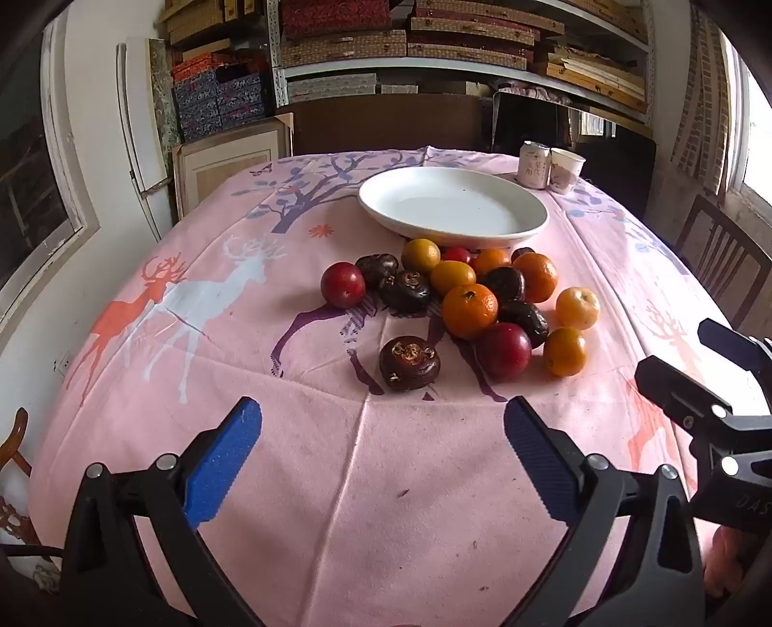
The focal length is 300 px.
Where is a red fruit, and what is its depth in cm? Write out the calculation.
Location: (341, 279)
Endpoints: (337, 262), (348, 307)
Apparent span = sqrt((348 - 337)^2 + (307 - 262)^2) = 46 px
Real span ≈ 3.9 cm
Distance = focal length * real span / apparent span = 300 * 3.9 / 46 = 25.4 cm
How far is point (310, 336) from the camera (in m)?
0.23
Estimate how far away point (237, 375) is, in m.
0.21
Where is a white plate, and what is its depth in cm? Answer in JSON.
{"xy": [446, 205], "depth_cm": 39.7}
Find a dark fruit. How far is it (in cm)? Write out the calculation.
Location: (408, 362)
Endpoints: (381, 373), (436, 351)
Apparent span = sqrt((436 - 381)^2 + (373 - 351)^2) = 59 px
Real span ≈ 3.9 cm
Distance = focal length * real span / apparent span = 300 * 3.9 / 59 = 19.8 cm
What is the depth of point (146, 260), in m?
0.32
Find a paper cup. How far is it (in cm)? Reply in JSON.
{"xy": [567, 164], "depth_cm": 42.4}
